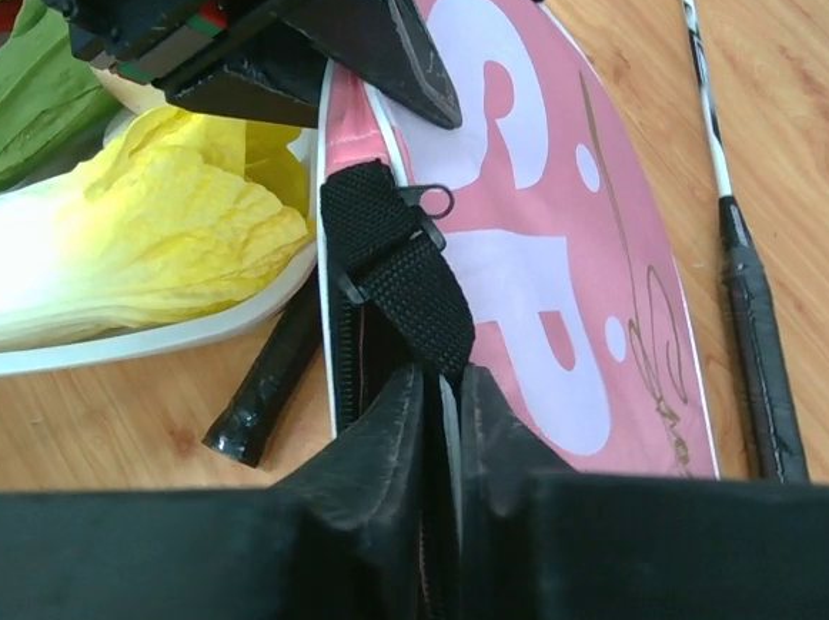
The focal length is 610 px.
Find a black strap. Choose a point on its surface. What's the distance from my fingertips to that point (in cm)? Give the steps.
Where the fingertips would meet: at (417, 382), depth ≈ 14.9 cm
Black strap: at (391, 270), depth ≈ 13.7 cm
Ahead = object depth - fingertip depth = 13.7 - 14.9 = -1.2 cm
Right of the fingertips ≈ -0.5 cm
Down from the fingertips ≈ -2.7 cm
Total distance = √(ahead² + right² + down²) = √((-1.2)² + (-0.5)² + (-2.7)²) = 3.0 cm
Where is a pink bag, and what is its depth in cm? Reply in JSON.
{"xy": [560, 258], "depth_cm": 21.5}
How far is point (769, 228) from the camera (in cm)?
37.3
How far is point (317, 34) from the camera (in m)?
0.135
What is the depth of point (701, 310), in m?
0.352
